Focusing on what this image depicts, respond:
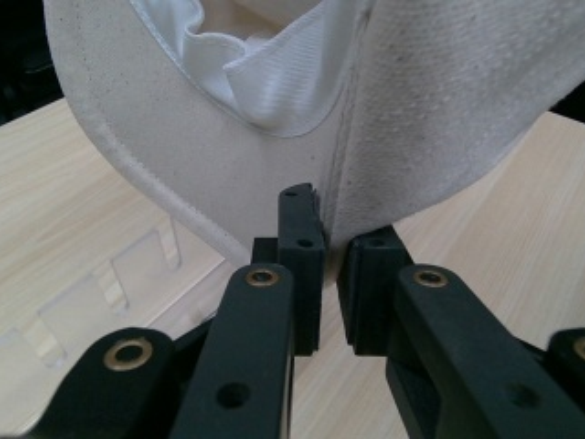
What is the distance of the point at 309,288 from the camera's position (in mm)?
85

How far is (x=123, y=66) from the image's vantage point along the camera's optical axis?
0.17 metres

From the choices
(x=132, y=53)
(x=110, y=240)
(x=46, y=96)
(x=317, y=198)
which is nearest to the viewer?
(x=317, y=198)

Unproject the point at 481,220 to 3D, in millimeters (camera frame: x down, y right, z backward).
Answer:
(1, 148, -306)

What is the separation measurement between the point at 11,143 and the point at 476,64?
428 millimetres

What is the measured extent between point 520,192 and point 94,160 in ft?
1.22

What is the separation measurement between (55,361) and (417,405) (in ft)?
0.66

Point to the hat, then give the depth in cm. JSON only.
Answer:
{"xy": [423, 110], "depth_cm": 7.4}

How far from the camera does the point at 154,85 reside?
0.570ft

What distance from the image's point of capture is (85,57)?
162 mm

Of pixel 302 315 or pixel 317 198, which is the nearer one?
pixel 302 315

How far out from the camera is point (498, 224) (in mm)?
303

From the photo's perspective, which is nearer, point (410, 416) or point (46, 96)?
point (410, 416)

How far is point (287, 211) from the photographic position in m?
0.10

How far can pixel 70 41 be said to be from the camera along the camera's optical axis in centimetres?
15.6

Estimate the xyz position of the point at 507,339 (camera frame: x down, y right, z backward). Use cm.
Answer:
(1.8, 3.3, -6.0)

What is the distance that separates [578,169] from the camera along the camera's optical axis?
0.34 metres

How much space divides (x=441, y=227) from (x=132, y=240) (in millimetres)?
234
